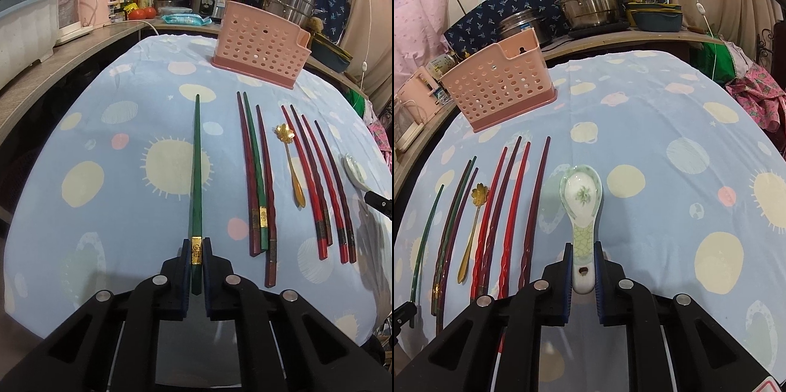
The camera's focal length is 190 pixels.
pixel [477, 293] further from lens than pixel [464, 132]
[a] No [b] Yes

[a]

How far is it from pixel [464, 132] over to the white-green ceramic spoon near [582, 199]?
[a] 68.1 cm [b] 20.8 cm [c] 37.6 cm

[c]

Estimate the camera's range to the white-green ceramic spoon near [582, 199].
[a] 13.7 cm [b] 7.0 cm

[a]

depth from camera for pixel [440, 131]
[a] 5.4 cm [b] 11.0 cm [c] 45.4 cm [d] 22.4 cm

[c]

